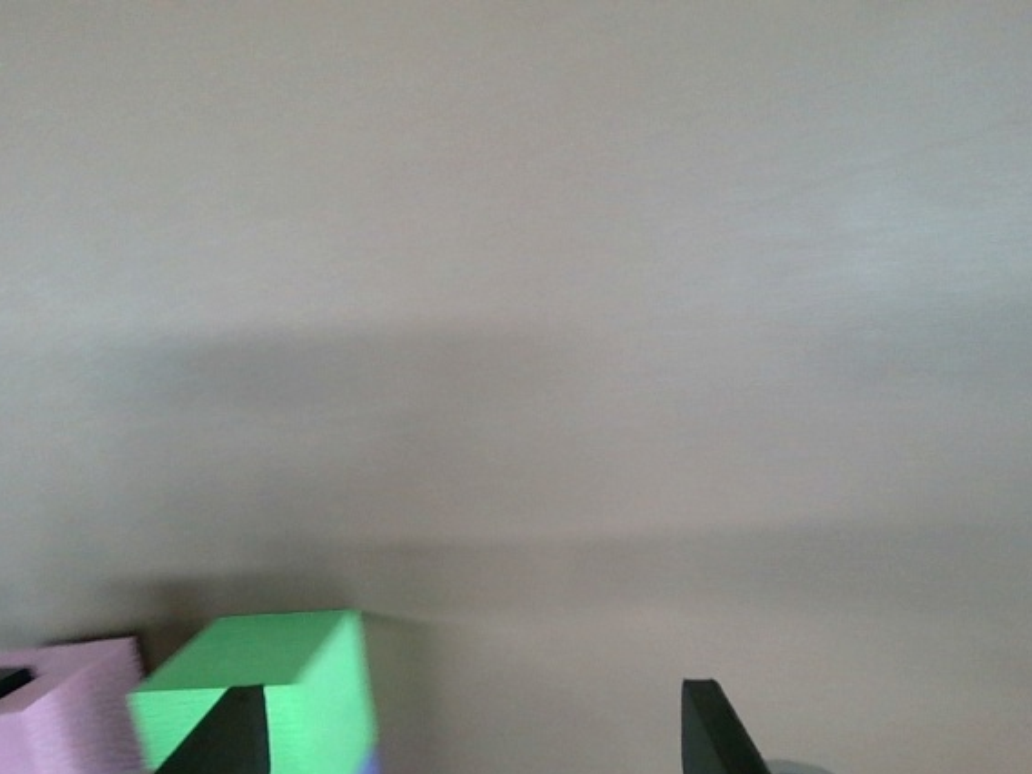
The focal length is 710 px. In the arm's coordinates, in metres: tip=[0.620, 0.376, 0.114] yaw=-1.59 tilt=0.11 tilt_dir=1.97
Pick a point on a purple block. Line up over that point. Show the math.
Purple block: at (28, 754)
Where the gripper would land: (521, 541)
Error right in the image ≈ -0.161 m
Error up in the image ≈ -0.056 m
Image right, in the arm's axes = (cos(yaw), sin(yaw)) = (cos(-1.59), sin(-1.59)) = (-0.019, -1.000)
Image up, in the arm's axes = (-sin(yaw), cos(yaw)) = (1.000, -0.019)
Move = error right × image right + error up × image up = -0.161 × (-0.019, -1.000) + (-0.056) × (1.000, -0.019) = (-0.053, 0.162) m
New position = tip + move = (0.620, 0.376) + (-0.053, 0.162) = (0.567, 0.538) m
Length of the move = √((-0.053)² + 0.162²) = 0.170 m
Lined up already (within 0.02 m)? 0.170 ≥ 0.02, so no
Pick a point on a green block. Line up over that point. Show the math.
Green block: at (306, 654)
Where the gripper would land: (521, 541)
Error right in the image ≈ -0.075 m
Error up in the image ≈ -0.032 m
Image right, in the arm's axes = (cos(yaw), sin(yaw)) = (cos(-1.59), sin(-1.59)) = (-0.019, -1.000)
Image up, in the arm's axes = (-sin(yaw), cos(yaw)) = (1.000, -0.019)
Move = error right × image right + error up × image up = -0.075 × (-0.019, -1.000) + (-0.032) × (1.000, -0.019) = (-0.031, 0.076) m
New position = tip + move = (0.620, 0.376) + (-0.031, 0.076) = (0.589, 0.452) m
Length of the move = √((-0.031)² + 0.076²) = 0.082 m
Lined up already (within 0.02 m)? 0.082 ≥ 0.02, so no
